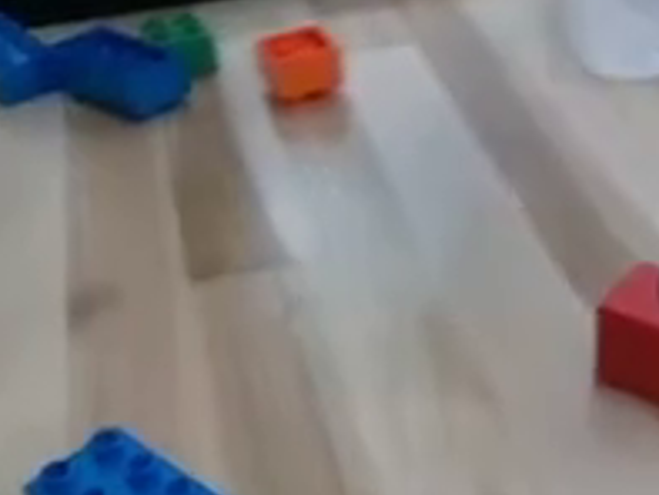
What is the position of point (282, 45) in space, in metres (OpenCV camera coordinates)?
(-0.020, -0.095, 0.548)

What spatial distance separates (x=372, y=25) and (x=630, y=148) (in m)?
0.20

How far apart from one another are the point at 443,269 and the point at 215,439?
0.11 meters

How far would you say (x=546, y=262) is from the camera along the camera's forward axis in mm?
398

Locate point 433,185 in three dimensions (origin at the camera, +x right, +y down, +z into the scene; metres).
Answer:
(0.044, -0.025, 0.457)

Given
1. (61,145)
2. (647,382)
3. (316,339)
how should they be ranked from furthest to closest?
(61,145)
(316,339)
(647,382)

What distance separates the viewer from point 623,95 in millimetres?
508

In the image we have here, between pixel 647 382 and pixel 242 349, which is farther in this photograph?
pixel 242 349

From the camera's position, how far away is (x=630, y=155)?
45.8 centimetres

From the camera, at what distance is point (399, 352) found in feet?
1.20

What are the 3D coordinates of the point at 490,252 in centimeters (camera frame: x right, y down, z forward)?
(6.1, 0.2, 41.0)

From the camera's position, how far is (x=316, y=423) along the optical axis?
0.34 meters

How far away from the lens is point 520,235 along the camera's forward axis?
0.42 metres

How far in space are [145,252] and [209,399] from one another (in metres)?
0.10

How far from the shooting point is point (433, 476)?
1.026 feet

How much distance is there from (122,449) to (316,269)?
0.415ft

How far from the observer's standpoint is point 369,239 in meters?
0.43

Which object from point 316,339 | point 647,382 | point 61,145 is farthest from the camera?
point 61,145

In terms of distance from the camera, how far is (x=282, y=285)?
40.8cm

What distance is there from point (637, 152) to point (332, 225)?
5.33 inches

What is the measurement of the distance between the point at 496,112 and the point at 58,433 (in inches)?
9.95

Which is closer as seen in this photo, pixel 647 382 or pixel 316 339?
pixel 647 382
